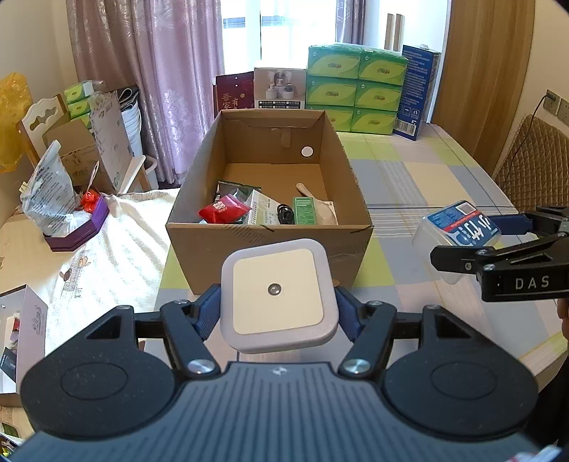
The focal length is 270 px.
what is distance of the square white night-light at pixel (x=276, y=297) to the camera

13.5 cm

Need to know the nearer one: point (x=177, y=10) or the open brown cardboard box at pixel (x=201, y=252).

the open brown cardboard box at pixel (x=201, y=252)

Need to know if point (x=67, y=240) is further from the camera than point (x=479, y=147). True or false?

false

Range to point (x=322, y=69)?

56.5 cm

how much further back is point (x=152, y=183) compared to point (x=120, y=253)

79.3 cm

If I'm looking through this camera, how far away is point (x=149, y=206)?

87.9 cm

